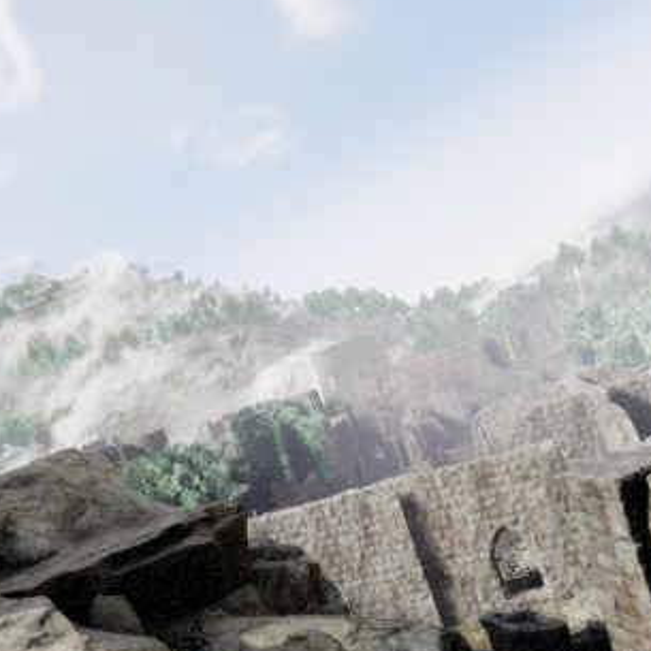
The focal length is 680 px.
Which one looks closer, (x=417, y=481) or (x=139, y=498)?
(x=139, y=498)

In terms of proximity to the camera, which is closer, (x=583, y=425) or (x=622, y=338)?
(x=583, y=425)

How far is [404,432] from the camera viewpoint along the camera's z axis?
7474 cm

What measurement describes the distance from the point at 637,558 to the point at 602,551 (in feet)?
2.59

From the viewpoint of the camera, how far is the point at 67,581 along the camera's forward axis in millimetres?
10807

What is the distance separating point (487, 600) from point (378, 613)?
15.2ft

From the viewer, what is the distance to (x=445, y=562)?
2901 cm

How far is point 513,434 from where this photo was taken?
3780 centimetres

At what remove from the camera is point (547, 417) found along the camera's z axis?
37462 mm

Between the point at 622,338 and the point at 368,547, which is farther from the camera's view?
the point at 622,338

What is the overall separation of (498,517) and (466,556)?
2.12 meters

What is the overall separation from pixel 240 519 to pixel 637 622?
740 centimetres

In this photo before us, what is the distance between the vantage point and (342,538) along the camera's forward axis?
29855mm

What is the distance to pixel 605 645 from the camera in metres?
16.5

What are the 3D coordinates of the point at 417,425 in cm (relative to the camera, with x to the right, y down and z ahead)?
(1017, 1203, 8012)

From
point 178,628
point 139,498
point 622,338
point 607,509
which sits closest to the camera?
point 178,628

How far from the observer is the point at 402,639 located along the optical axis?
9229mm

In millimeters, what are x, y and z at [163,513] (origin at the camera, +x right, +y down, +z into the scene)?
(-4261, 4964, 17084)

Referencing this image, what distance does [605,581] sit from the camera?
472 inches

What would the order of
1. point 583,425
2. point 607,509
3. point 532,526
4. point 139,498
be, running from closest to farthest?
point 607,509 < point 139,498 < point 532,526 < point 583,425

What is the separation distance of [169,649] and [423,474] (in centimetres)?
2109

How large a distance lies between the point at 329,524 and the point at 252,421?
1033 inches

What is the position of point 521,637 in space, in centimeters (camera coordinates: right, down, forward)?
(433, 708, 1552)
